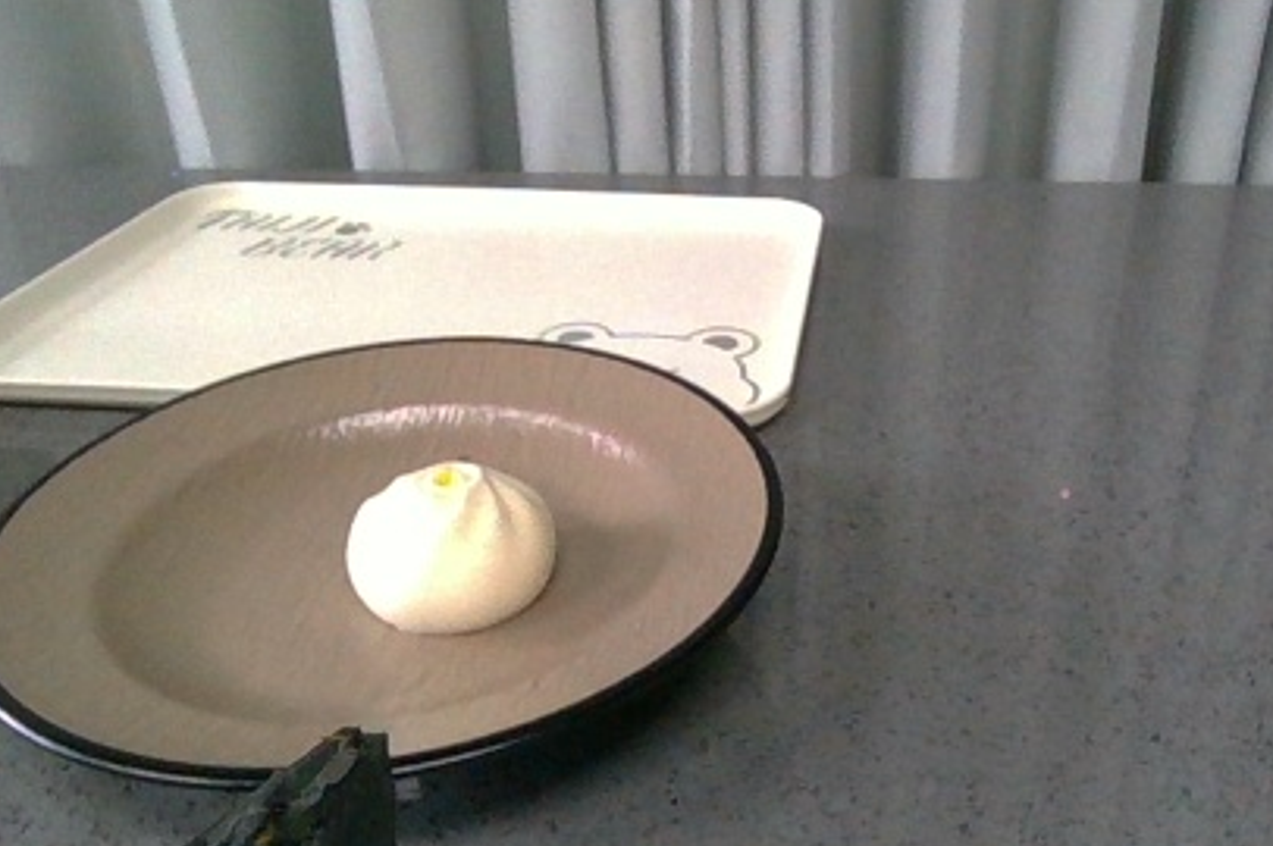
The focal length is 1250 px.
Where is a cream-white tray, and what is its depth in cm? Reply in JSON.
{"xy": [239, 277], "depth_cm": 63.3}
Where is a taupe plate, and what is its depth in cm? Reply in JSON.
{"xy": [161, 621], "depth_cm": 34.5}
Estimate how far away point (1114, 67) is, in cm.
75.6
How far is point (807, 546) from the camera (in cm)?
42.5
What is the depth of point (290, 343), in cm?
56.5
